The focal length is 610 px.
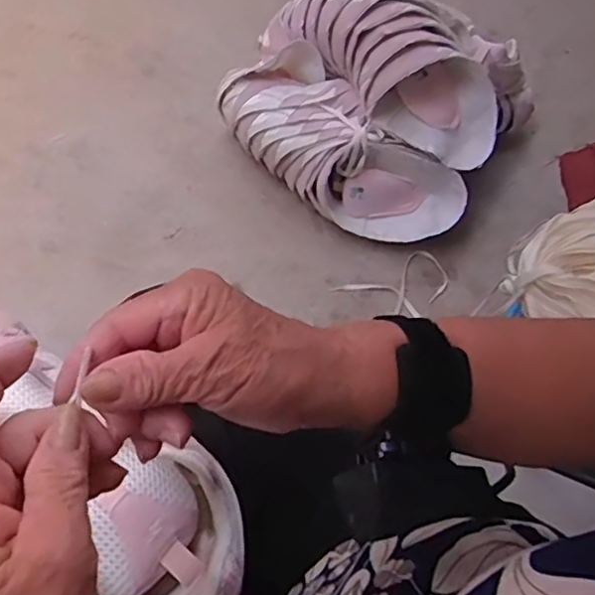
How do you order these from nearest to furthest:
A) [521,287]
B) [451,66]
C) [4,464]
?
1. [4,464]
2. [521,287]
3. [451,66]

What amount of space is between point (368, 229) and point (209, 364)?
74.8 centimetres

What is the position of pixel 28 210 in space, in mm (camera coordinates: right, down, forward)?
(-446, -145, 978)

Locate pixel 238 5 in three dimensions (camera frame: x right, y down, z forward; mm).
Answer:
(-129, -646, 1268)

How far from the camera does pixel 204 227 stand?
3.258ft

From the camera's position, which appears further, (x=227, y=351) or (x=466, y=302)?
(x=466, y=302)

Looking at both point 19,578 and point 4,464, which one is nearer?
point 19,578

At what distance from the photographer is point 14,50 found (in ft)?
3.655

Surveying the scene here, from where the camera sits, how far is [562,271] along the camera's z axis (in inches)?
24.36

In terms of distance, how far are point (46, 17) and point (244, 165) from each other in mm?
547

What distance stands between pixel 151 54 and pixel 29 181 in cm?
35.9

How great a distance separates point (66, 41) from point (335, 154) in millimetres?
610

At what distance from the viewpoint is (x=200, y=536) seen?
419 millimetres

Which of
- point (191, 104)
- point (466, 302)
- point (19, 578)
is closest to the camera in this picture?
point (19, 578)

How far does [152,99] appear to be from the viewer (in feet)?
3.537

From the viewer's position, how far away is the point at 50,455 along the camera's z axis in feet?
0.794

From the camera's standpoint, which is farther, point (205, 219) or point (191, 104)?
point (191, 104)

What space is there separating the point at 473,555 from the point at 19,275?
2.588ft

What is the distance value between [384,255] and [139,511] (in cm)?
66.9

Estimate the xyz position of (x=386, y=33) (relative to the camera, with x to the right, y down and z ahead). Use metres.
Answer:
(0.131, -0.384, 0.848)

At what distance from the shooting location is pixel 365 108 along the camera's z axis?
35.19 inches

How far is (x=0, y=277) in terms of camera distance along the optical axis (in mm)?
928

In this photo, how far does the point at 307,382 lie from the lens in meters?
0.269
